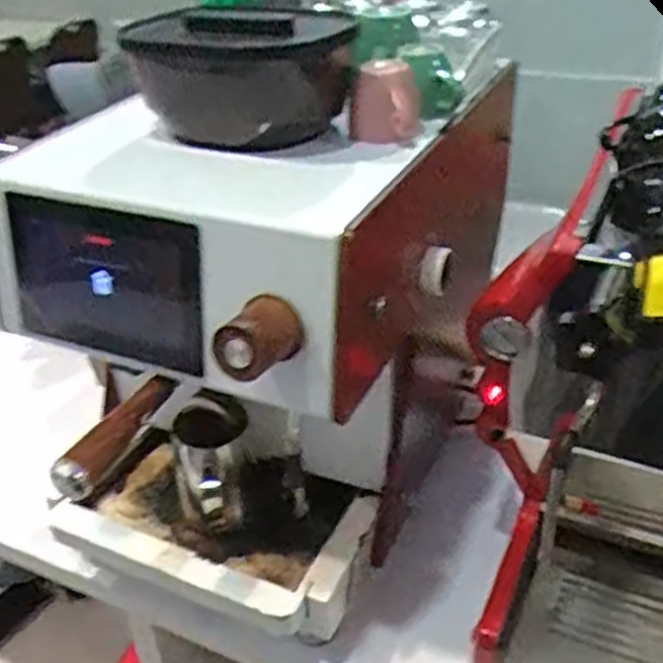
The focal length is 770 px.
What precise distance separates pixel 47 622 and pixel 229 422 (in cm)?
75.2

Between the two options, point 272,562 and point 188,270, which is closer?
point 188,270

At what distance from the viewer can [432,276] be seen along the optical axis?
26.15 inches

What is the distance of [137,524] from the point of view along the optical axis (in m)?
0.774

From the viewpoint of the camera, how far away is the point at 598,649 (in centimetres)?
69.2

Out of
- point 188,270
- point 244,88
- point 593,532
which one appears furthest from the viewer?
point 593,532

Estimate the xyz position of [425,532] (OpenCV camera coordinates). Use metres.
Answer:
(0.099, 0.212, 0.808)

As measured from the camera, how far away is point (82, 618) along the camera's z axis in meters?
1.269

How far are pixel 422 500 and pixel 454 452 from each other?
3.67 inches

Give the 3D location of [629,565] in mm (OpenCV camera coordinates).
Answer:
(276, 217, 717)

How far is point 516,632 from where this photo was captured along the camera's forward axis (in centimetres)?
71.1

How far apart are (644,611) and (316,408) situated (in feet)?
1.216

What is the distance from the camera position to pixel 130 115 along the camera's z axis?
0.731 metres

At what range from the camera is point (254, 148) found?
2.158 feet

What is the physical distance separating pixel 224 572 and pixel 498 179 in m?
0.530

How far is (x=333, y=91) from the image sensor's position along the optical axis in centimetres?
64.9

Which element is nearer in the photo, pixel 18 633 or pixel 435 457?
pixel 435 457

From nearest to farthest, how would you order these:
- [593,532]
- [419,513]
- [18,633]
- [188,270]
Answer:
[188,270] → [593,532] → [419,513] → [18,633]

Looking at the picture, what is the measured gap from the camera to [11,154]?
67.7 cm

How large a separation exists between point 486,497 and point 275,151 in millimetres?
458

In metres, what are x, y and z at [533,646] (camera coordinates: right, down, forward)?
(0.185, 0.288, 0.705)

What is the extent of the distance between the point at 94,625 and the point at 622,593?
2.987 feet
